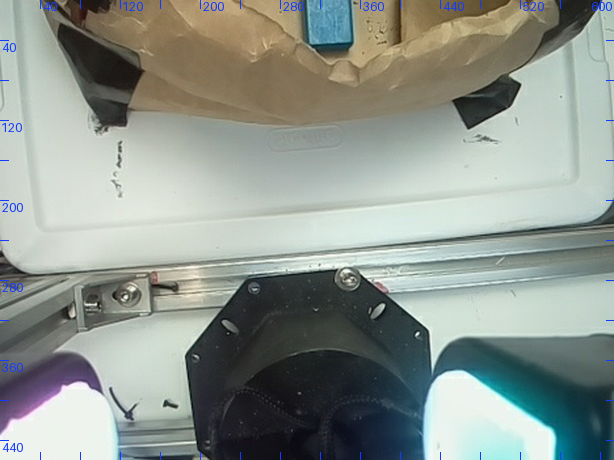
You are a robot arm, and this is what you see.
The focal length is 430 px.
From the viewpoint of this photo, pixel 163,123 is 28.0 centimeters away.
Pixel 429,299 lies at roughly 30.1 centimeters from the camera.
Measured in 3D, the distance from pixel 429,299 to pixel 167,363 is 18.3 centimeters.
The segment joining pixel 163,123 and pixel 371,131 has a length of 13.9 centimeters.
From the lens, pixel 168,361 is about 28.7 centimeters away.
